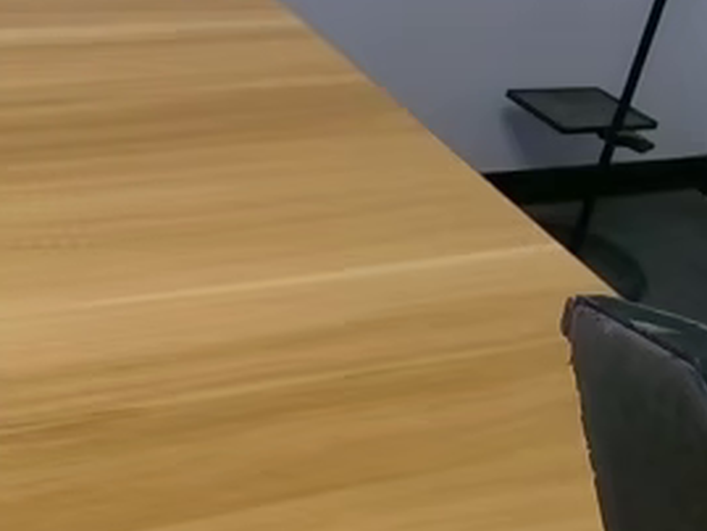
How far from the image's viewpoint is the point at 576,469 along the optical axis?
0.265 m

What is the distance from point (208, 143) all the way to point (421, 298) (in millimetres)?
117

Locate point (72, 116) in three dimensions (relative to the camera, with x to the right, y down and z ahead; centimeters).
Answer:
(-10.8, -5.8, 39.1)

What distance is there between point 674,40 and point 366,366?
1.822m

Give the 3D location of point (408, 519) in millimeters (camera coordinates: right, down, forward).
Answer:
(12, 58, 239)

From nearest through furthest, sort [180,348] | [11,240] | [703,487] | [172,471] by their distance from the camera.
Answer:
[703,487]
[172,471]
[180,348]
[11,240]

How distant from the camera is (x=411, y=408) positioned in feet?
0.900

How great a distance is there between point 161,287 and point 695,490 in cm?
21.9

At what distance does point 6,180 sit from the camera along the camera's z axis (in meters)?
0.341

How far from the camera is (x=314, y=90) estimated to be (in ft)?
1.481

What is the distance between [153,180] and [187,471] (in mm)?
148

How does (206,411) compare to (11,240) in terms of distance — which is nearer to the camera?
(206,411)

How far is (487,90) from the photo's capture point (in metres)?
1.755

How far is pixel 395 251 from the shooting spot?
34.4 centimetres

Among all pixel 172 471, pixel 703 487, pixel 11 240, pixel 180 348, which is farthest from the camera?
pixel 11 240

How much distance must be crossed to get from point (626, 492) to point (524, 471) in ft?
0.489

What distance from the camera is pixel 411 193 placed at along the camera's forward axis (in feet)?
1.247

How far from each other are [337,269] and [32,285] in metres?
0.095

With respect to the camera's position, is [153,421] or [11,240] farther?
[11,240]

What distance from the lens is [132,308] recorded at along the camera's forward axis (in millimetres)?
289

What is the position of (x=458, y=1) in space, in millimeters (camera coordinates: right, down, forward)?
(153, -396, 1620)

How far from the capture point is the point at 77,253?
12.15 inches
